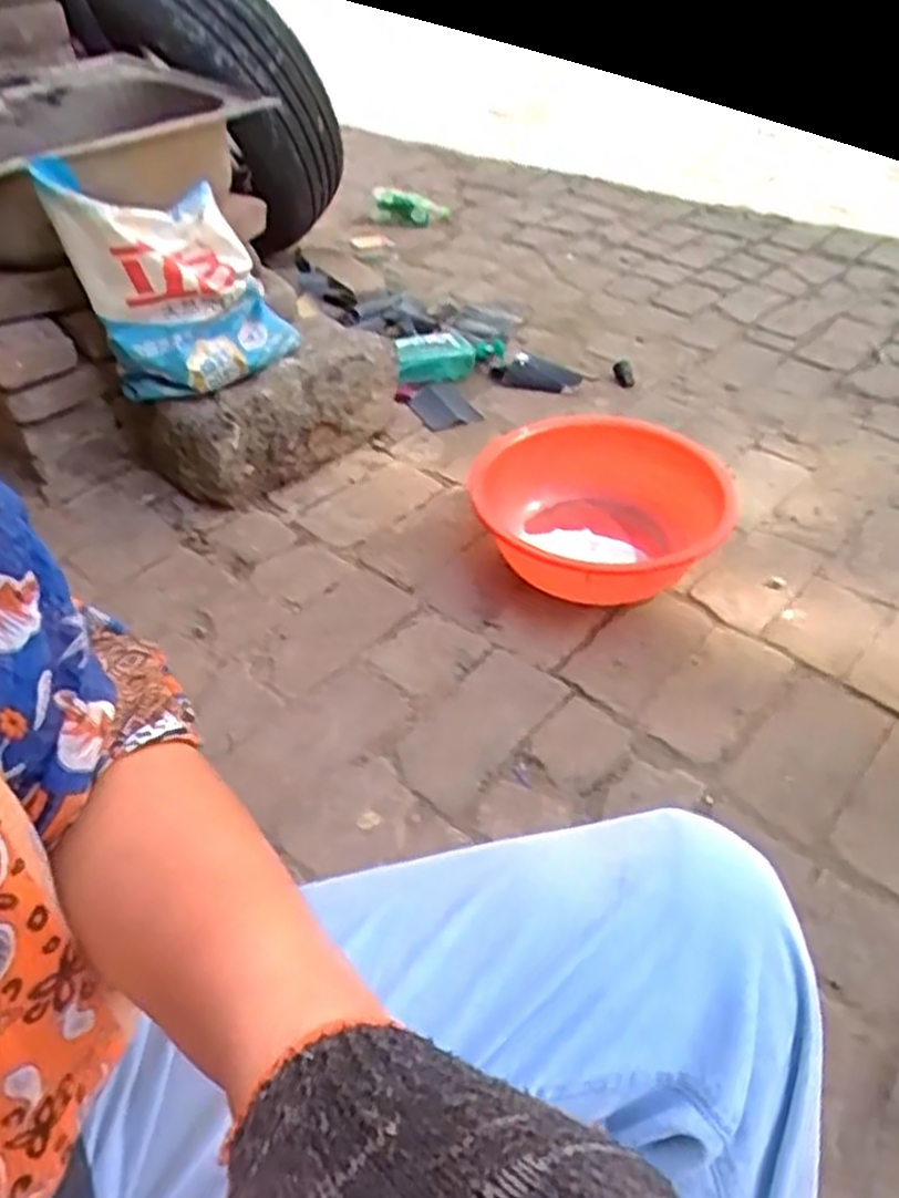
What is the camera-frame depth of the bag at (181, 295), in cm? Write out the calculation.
Edge pixels: (53, 157), (161, 401)
Physical span across the view ≈ 38.7 cm
Span in pixels = sqrt((161 - 53)^2 + (401 - 157)^2) = 267 px
Focal length ≈ 830 px
Depth = focal length * physical span / span in pixels = 830 * 38.7 / 267 = 120.3 cm
